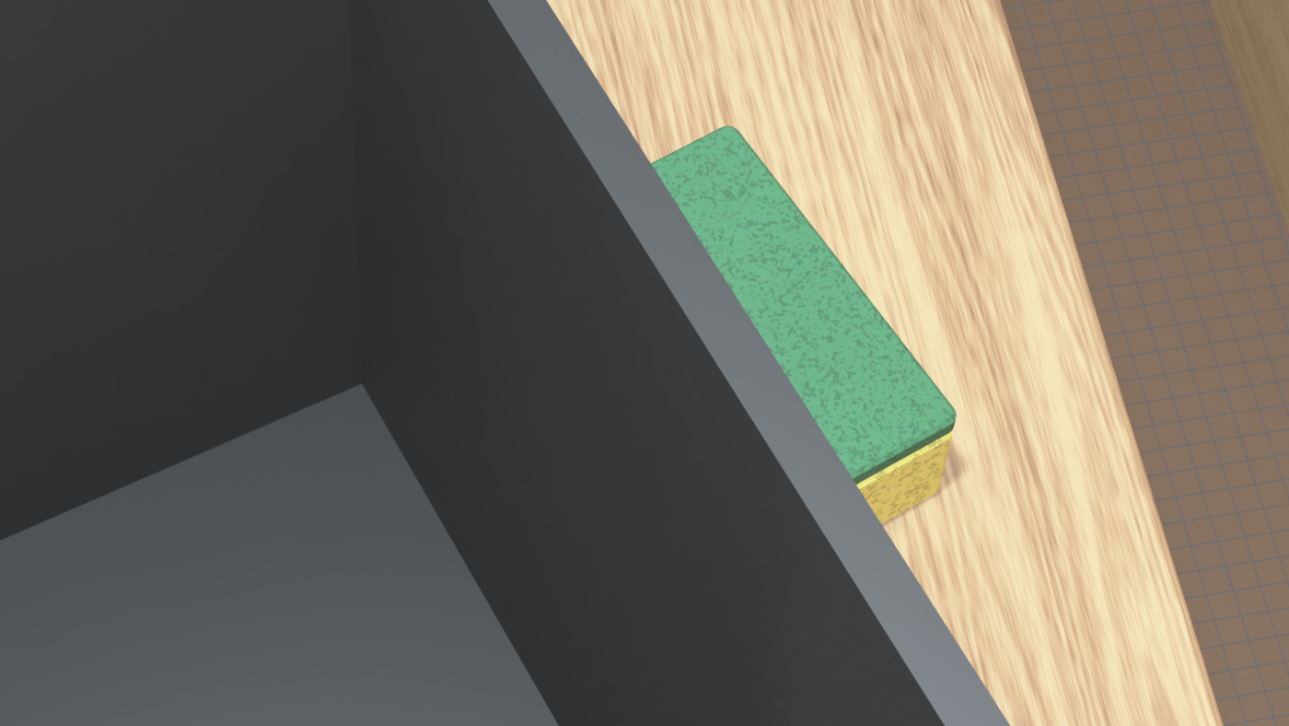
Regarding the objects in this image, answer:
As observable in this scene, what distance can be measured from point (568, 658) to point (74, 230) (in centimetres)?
13.6

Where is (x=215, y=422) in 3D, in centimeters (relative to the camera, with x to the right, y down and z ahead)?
(-9.6, 1.3, 83.5)

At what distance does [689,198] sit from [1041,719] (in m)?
0.14

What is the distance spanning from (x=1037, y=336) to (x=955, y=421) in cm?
5.9

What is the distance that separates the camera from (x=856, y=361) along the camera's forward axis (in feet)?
2.71

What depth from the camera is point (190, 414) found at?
0.83m

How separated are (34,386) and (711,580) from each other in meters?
0.19

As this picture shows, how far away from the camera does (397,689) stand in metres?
0.82

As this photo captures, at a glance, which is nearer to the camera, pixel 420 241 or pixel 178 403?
pixel 420 241

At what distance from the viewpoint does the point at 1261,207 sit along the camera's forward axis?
1762mm

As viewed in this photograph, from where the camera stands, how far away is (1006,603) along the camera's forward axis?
0.84 metres

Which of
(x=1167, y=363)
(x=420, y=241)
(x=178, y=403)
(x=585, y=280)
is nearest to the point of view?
(x=585, y=280)

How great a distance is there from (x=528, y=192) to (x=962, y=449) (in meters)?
0.22

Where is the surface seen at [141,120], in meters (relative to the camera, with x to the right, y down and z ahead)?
(-0.097, -0.047, 0.726)

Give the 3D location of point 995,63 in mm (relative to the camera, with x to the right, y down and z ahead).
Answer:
(86, -73, 913)

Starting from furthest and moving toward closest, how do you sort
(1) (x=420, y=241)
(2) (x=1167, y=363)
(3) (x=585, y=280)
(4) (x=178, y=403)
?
(2) (x=1167, y=363) → (4) (x=178, y=403) → (1) (x=420, y=241) → (3) (x=585, y=280)

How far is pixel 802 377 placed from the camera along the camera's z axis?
824 millimetres

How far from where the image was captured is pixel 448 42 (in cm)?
67.6

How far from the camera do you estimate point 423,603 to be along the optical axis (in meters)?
0.83

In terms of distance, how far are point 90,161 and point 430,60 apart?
0.08 metres

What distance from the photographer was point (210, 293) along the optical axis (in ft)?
2.59

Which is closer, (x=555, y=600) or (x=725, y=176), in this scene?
(x=555, y=600)

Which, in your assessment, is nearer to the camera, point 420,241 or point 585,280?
point 585,280
